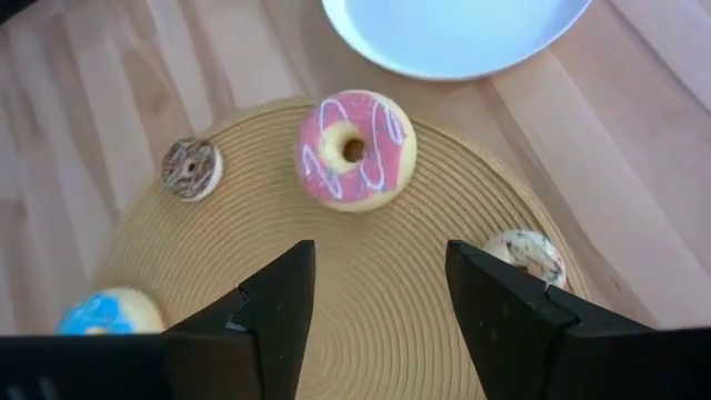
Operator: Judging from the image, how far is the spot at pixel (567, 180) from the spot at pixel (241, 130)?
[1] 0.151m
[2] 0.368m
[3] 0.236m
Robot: 3
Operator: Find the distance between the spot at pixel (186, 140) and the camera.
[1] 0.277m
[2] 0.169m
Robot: 1
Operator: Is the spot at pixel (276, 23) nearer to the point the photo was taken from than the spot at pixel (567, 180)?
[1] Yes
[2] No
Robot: 2
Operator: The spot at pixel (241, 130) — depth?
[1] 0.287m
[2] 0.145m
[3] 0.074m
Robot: 1
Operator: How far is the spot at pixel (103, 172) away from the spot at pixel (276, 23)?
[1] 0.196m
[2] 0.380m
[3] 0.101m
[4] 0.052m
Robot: 1
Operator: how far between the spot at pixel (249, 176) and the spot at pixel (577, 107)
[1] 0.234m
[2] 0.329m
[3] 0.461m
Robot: 1
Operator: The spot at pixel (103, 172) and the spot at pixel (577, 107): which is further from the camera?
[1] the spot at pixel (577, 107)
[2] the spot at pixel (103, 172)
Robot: 2
